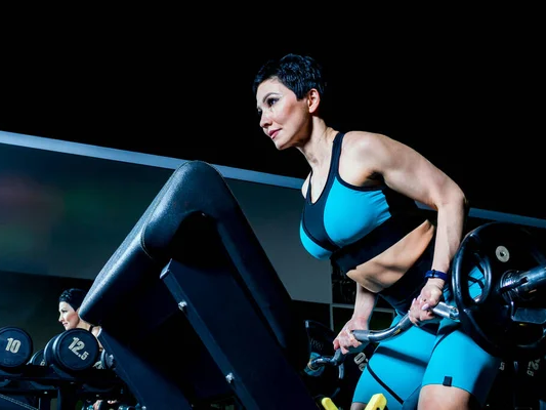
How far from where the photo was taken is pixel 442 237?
1.57 m

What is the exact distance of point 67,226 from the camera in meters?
5.04

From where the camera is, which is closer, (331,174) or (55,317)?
(331,174)

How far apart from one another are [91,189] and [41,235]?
0.56 m

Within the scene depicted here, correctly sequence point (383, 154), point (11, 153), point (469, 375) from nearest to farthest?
point (469, 375)
point (383, 154)
point (11, 153)

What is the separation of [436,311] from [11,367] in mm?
3103

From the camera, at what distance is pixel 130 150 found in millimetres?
4135

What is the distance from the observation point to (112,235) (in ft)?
16.7

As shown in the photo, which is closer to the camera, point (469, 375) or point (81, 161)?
point (469, 375)

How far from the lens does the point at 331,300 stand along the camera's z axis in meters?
5.73

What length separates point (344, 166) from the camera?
1.73m

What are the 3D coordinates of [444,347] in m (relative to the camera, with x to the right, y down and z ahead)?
(0.43, 0.36, 1.50)

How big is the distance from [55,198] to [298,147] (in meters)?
3.68

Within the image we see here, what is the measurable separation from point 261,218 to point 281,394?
4.49m

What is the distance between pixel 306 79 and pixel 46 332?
4.30 m

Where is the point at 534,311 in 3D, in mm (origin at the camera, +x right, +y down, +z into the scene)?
(643, 261, 1459)

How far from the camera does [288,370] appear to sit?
0.95 metres

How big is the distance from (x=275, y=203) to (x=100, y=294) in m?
4.45

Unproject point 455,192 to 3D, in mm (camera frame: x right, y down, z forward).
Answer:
(507, -36, 1649)

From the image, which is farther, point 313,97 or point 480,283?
point 313,97

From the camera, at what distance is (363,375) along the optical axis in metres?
1.92

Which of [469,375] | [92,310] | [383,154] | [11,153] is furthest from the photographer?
[11,153]

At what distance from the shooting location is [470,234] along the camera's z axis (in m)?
1.47
